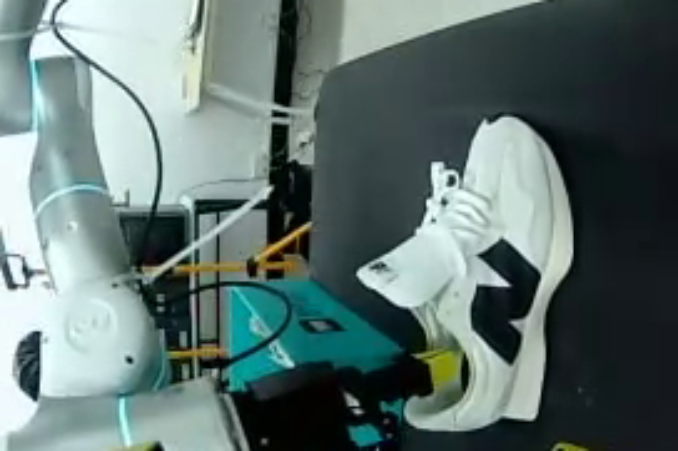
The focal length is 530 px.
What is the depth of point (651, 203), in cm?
35.1
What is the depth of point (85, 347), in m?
0.369
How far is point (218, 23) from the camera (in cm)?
325.2
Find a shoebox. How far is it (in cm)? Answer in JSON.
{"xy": [325, 332], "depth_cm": 74.2}
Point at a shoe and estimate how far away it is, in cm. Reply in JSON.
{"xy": [479, 270], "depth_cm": 43.0}
